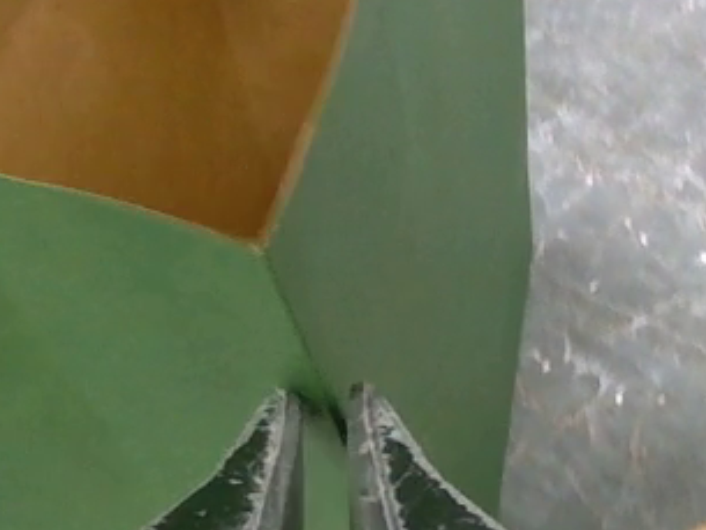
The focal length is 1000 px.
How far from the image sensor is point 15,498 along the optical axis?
0.20 metres

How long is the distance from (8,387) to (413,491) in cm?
9.2

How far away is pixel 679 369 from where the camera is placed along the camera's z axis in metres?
0.40

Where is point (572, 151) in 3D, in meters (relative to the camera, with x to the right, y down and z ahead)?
(0.102, -0.052, 0.470)

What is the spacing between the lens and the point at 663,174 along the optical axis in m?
0.45

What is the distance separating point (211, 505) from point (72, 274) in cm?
5.5

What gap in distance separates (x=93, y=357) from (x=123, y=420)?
18 millimetres

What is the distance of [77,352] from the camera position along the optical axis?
6.13 inches

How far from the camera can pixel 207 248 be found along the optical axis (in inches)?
5.14

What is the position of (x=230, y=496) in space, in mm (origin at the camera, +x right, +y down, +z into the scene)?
(-13, 24, 102)

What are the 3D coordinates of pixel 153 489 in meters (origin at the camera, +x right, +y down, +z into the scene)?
(-0.038, 0.043, 0.189)

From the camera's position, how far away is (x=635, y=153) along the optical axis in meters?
0.46

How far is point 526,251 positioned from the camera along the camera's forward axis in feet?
1.32

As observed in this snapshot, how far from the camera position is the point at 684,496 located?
366mm

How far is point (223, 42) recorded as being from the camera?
32.7cm
